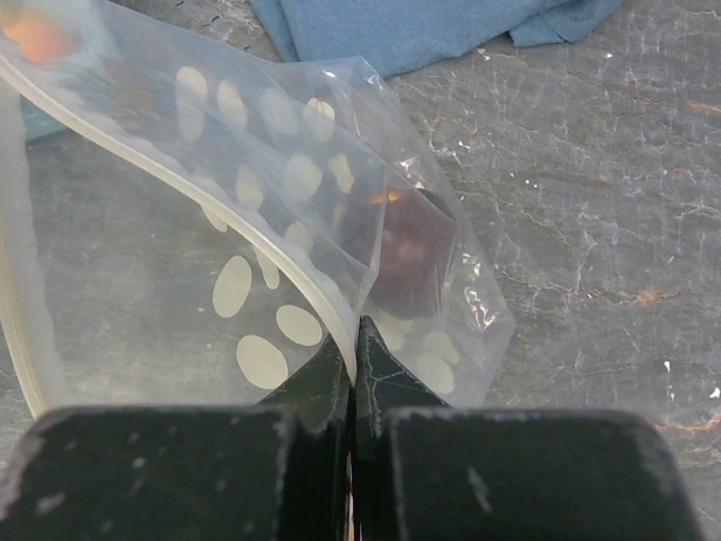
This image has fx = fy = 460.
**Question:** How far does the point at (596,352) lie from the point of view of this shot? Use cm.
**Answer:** 35.3

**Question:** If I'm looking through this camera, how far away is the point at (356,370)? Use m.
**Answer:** 0.100

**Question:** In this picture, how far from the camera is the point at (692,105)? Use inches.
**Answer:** 14.9

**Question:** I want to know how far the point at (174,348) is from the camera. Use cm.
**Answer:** 31.6

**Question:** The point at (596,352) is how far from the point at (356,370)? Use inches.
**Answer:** 12.4

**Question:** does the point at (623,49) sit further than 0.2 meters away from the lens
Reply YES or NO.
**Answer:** YES.

